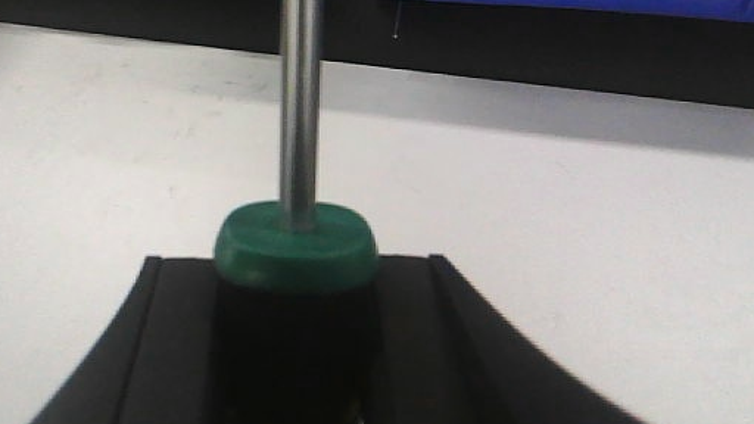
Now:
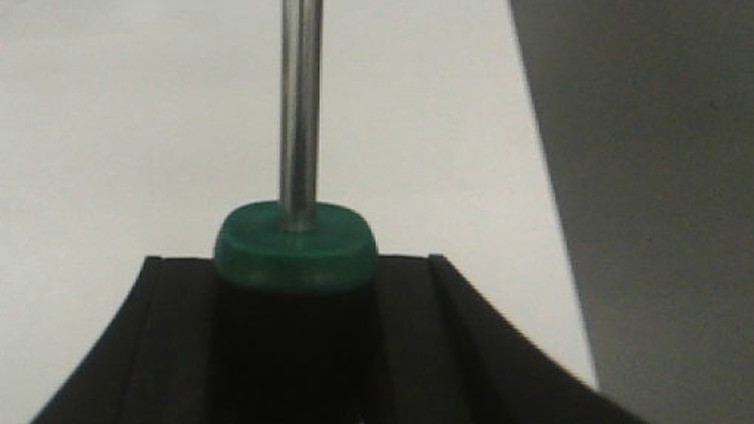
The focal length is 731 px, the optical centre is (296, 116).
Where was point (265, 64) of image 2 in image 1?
[517, 280]
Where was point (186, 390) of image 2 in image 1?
on the gripper
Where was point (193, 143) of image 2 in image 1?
hidden
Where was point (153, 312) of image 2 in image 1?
on the gripper
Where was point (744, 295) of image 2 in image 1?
out of view
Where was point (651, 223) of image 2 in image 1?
out of view
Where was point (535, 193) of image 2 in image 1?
out of view
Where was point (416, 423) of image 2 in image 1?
on the gripper
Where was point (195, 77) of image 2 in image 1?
hidden
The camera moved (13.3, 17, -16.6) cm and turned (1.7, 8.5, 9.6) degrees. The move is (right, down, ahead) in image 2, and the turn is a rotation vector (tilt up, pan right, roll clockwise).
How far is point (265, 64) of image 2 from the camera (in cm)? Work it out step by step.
In image 1: (517, 280)
Lens distortion: small
With the camera's turn undone = (517, 280) rotated by (-1.7, -8.5, -9.6) degrees = (429, 267)
Shift in y = 267 − 64 = 203 px
Pixels from centre = 267 − 116 = 151 px
Depth = (focal length × move down − pixels from centre × move ahead) ÷ shift = (731 × 17 − 151 × (-16.6)) ÷ 203 = (12427 − (-2506.6)) ÷ 203 = 14933.6 ÷ 203 = 73.6 cm
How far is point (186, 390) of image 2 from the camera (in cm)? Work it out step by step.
In image 1: it moves with the camera, so can't triangulate
Estimated depth ≈ 8.2 cm
